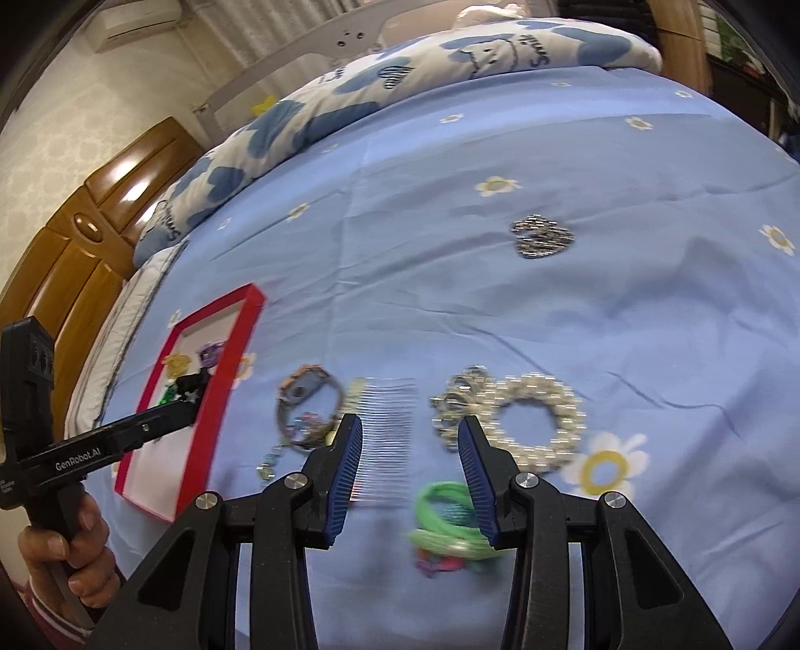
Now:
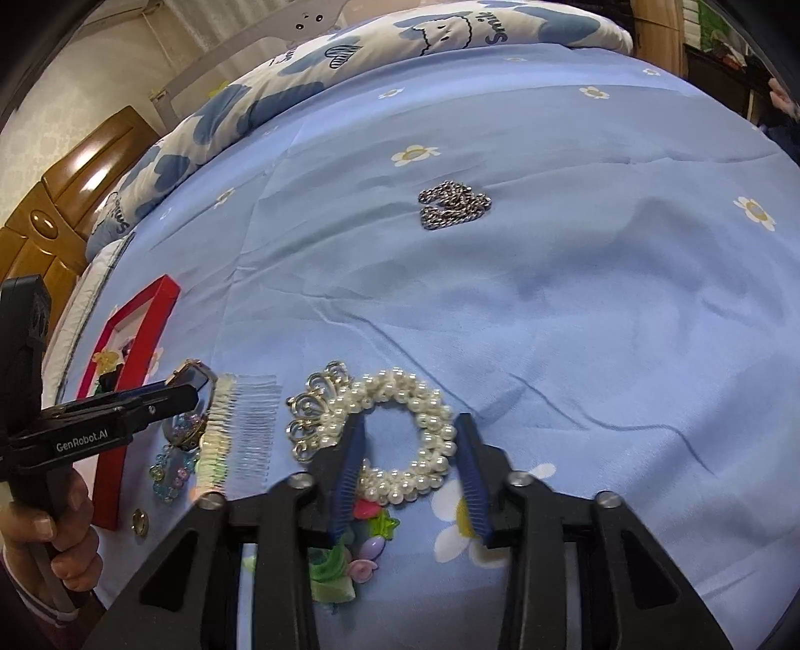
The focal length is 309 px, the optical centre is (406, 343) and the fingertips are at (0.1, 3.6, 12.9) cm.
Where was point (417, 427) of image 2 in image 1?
[554, 415]
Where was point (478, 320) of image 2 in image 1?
[582, 334]
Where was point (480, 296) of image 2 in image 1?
[580, 316]
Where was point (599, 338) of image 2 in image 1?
[665, 346]
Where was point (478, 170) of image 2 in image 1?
[559, 206]
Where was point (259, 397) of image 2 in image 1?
[393, 397]
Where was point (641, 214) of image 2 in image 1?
[690, 251]
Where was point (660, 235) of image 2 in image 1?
[705, 270]
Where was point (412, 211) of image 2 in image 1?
[508, 240]
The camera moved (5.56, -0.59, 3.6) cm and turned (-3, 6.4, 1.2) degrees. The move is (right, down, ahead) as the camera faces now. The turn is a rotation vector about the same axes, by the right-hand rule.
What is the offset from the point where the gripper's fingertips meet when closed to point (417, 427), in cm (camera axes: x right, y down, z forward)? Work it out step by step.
Same point in image 1: (554, 415)
Lens distortion: too large to triangulate
Depth by eye ≈ 12.6 cm
Right of the camera = (x − centre x) × depth ÷ focal length = (417 − 406) × 12.6 ÷ 309 = 0.4 cm
Down from the camera = (y − centre y) × depth ÷ focal length = (427 − 343) × 12.6 ÷ 309 = 3.4 cm
From the fingertips = (right, down, depth) − fingertips = (0.4, 3.4, 12.6) − (0.1, 3.6, 12.9) = (0.3, -0.2, -0.3) cm
Is that point where the fingertips would close? yes
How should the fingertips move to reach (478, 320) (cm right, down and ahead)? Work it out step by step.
Same point in image 1: (582, 334)
Lens distortion: too large to triangulate
Depth by eye ≈ 14.6 cm
Right of the camera = (x − centre x) × depth ÷ focal length = (478 − 406) × 14.6 ÷ 309 = 3.4 cm
Down from the camera = (y − centre y) × depth ÷ focal length = (320 − 343) × 14.6 ÷ 309 = -1.1 cm
From the fingertips = (right, down, depth) − fingertips = (3.4, -1.1, 14.6) − (0.1, 3.6, 12.9) = (3.3, -4.7, 1.7) cm
Is that point where the fingertips would close? no
